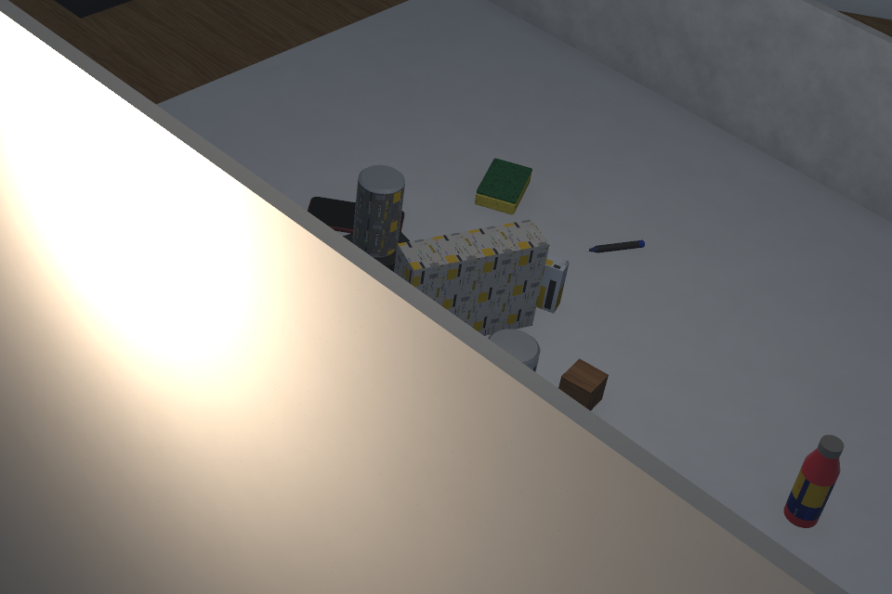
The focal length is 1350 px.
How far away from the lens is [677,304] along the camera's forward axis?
6.898ft

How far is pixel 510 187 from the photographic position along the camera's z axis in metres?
2.23

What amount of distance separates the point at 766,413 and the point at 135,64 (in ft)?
8.48

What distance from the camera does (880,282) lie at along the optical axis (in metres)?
2.21

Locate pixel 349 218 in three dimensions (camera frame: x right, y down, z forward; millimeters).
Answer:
(-153, -125, 2157)

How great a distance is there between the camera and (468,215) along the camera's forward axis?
221.3cm

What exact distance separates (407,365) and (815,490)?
29.21 inches

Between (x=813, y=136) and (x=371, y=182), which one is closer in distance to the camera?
(x=371, y=182)

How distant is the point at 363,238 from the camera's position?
6.325ft

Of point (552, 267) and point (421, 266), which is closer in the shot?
point (421, 266)

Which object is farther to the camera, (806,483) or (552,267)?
(552,267)

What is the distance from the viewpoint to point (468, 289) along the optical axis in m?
1.91

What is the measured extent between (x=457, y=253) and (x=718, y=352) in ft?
1.45

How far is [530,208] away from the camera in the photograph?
2248mm

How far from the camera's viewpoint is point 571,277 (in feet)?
6.96

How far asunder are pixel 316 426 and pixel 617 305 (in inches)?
31.88

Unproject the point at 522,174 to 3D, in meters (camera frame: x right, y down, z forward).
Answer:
(0.128, -0.204, 2.267)
